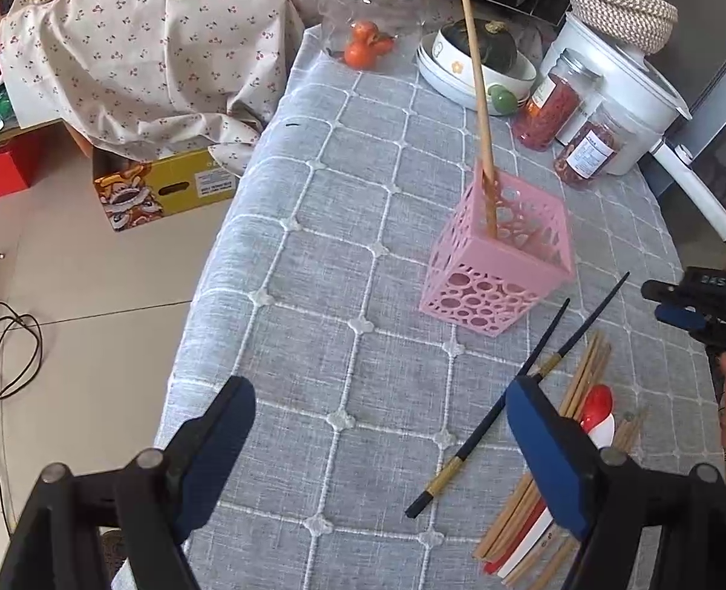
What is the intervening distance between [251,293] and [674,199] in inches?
34.03

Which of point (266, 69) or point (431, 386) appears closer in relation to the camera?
point (431, 386)

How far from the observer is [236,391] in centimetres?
9.8

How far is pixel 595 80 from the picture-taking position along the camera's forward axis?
329 mm

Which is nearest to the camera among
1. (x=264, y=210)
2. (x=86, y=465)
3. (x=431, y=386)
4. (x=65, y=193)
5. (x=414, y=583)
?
(x=414, y=583)

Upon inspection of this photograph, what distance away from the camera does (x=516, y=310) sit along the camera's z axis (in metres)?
0.25

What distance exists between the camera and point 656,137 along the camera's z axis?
37.9 cm

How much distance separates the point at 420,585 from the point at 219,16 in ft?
2.07

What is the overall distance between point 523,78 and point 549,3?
0.23 meters

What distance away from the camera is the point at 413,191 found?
0.34 m

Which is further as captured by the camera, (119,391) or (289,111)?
(119,391)

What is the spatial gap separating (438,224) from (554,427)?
0.869 ft

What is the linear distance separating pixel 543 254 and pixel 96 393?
0.61m

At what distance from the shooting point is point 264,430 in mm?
212

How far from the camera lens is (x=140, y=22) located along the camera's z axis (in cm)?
33.3

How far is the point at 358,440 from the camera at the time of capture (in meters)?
0.22

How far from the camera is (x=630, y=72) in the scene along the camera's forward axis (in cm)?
30.9

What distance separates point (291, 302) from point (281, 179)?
117mm

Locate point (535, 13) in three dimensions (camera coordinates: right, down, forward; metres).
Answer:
(0.302, -0.499, 0.467)

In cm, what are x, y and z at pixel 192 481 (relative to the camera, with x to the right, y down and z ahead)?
(-3.8, 4.1, 6.8)

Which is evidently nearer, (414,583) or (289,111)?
(414,583)

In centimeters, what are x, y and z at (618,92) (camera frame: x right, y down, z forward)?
(32.3, -25.8, 33.9)

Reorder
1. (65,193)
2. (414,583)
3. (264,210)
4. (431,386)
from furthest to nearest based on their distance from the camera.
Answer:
(65,193) > (264,210) > (431,386) > (414,583)
